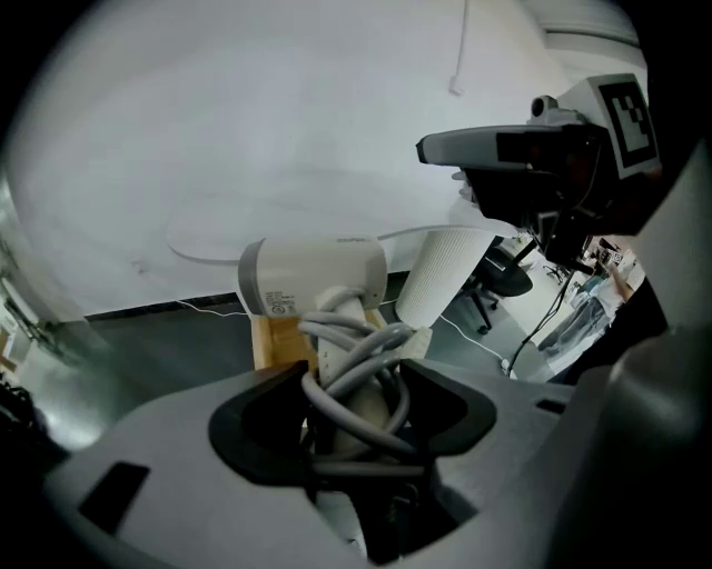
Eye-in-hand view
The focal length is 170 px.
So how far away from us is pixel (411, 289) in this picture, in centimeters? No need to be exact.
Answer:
Pixel (411, 289) sits about 88 cm away.
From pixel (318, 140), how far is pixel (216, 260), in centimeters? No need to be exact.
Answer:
About 77 cm.
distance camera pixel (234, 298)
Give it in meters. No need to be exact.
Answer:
The depth is 0.90 m.
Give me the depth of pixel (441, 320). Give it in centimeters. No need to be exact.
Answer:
Approximately 111 cm.
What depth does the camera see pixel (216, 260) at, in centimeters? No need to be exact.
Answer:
That's 73 cm.
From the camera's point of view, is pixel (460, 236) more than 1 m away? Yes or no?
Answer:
no
